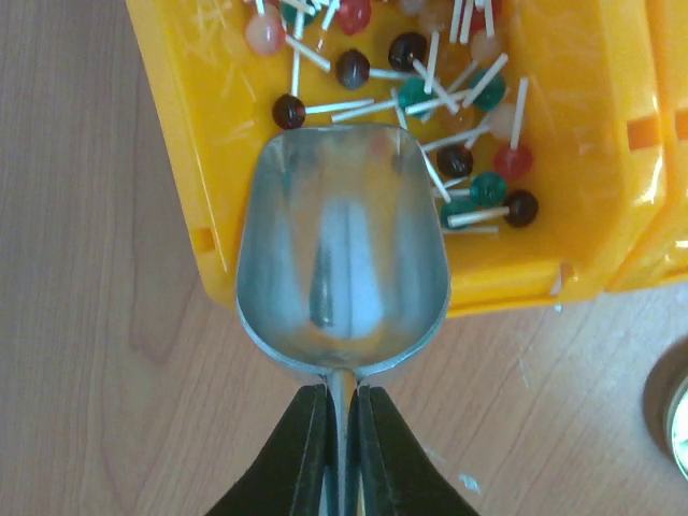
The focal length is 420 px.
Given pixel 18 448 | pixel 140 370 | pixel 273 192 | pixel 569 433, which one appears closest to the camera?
pixel 273 192

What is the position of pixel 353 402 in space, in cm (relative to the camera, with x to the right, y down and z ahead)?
(0.3, 2.9, 8.5)

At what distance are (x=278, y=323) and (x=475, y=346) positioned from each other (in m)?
0.12

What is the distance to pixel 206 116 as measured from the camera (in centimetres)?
13.1

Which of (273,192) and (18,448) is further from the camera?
(18,448)

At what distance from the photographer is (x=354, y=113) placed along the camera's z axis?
0.17m

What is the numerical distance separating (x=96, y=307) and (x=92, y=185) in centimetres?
6.3

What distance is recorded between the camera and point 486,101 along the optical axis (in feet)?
0.53

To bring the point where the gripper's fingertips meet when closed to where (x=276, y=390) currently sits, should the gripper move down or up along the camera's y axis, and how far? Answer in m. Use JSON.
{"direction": "down", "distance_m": 0.032}

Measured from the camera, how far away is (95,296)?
214 millimetres

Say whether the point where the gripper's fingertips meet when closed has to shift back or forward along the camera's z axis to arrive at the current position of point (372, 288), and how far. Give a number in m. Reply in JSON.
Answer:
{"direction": "forward", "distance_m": 0.018}

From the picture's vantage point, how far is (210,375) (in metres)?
0.22

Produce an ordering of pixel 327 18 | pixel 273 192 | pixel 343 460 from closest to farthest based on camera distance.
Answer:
pixel 343 460 → pixel 273 192 → pixel 327 18

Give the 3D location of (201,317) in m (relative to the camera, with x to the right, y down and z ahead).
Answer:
(-0.069, 0.029, 0.209)

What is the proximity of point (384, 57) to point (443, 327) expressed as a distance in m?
0.12

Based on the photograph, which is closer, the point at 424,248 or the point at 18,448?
the point at 424,248

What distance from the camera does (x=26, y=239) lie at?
21.2cm

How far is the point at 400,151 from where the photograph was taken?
0.457 feet

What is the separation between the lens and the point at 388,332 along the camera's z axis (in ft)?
0.34

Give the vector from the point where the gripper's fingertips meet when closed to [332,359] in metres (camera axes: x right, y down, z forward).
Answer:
(-0.002, -0.010, 0.006)

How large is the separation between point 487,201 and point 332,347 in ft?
0.32

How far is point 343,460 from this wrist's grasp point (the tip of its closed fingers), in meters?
0.01

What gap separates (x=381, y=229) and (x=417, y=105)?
68 mm

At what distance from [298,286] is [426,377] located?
0.11m

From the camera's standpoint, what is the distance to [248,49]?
0.16m

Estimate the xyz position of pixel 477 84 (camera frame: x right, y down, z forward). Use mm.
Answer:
(53, -68, 161)

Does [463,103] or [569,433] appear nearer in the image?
[463,103]
